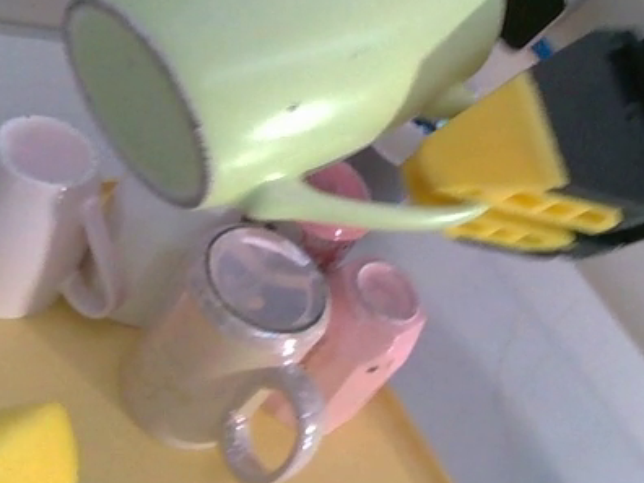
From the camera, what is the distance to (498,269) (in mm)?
703

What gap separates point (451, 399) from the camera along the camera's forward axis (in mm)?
536

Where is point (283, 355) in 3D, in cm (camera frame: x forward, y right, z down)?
(33.7, -1.9, 5.8)

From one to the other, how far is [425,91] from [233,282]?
0.630ft

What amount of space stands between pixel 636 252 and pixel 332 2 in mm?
757

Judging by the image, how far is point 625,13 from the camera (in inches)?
8.59

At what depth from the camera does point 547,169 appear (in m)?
0.168

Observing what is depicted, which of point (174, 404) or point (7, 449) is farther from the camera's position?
point (174, 404)

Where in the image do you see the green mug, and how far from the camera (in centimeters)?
(303,17), 14.6 centimeters

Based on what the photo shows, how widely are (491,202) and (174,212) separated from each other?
228 millimetres

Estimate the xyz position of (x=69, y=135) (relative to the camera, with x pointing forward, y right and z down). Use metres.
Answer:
(0.365, -0.140, -0.059)

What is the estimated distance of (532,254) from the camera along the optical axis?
229mm

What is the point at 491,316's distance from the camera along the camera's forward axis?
641 millimetres

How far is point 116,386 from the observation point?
0.400 m

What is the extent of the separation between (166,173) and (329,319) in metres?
0.238

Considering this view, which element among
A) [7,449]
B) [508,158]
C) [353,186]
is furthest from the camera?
[353,186]

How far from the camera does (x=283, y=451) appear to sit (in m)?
0.427

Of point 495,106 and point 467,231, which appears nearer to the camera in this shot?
point 495,106
